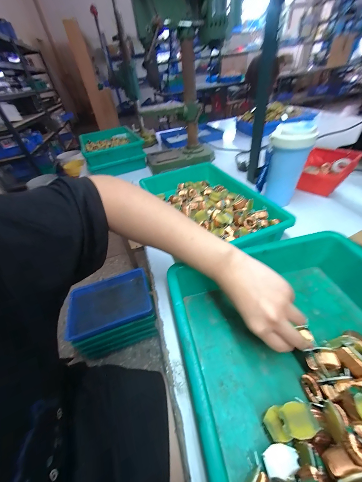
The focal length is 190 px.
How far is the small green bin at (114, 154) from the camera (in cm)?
90.0
